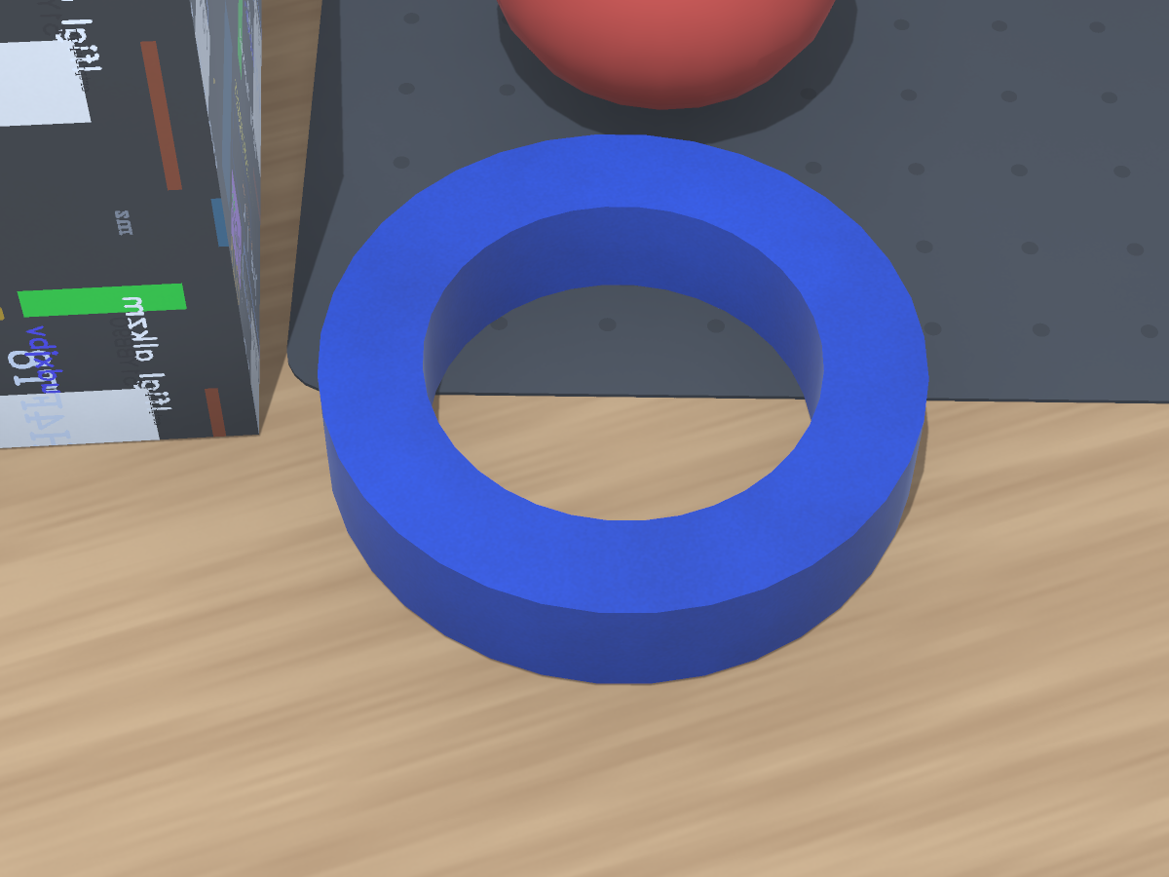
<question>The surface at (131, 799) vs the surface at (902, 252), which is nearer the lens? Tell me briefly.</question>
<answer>That's the surface at (131, 799).</answer>
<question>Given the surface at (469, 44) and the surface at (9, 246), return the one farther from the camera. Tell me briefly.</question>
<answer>That's the surface at (469, 44).</answer>
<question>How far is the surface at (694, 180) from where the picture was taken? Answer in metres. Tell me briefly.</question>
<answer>0.486 metres or so.</answer>
